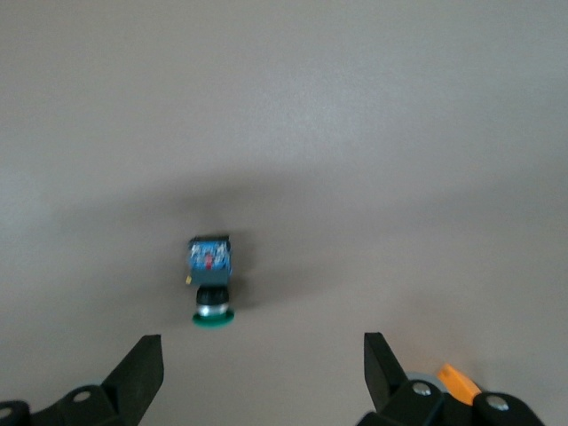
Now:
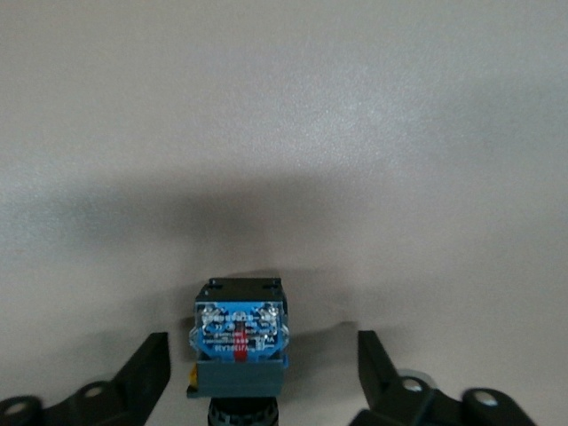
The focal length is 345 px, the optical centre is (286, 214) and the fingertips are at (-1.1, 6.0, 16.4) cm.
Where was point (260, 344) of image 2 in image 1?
[216, 262]
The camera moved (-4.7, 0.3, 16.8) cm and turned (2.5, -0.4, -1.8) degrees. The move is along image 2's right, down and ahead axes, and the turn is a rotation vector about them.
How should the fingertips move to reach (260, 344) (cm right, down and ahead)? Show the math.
In image 1: (216, 262)
Lens distortion: small
Without the rotation = (216, 262) rotated by (-2.5, 0.4, 1.8) degrees = (216, 275)
Disparity in y = 275 - 344 = -69 px
Pixels from centre = 275 - 214 = 61 px
Depth = (focal length · move down - pixels from centre · move ahead) / disparity = (345 · 0.3 - 61 · 16.8) / (-69) = (103.5 - 1024.8) / (-69) = -921.3 / (-69) = 13.4 cm
Right of the camera = (x - centre x) · depth / focal length = (260 - 286) · 13.4 / 345 = -1.0 cm
Down from the camera = (y - centre y) · depth / focal length = (344 - 214) · 13.4 / 345 = 5.0 cm
From the fingertips = (right, down, depth) - fingertips = (-1.0, 5.0, 13.4) - (-1.1, 6.0, 16.4) = (0.1, -1.0, -3.0) cm
If I closed now, would that point be between the fingertips? maybe
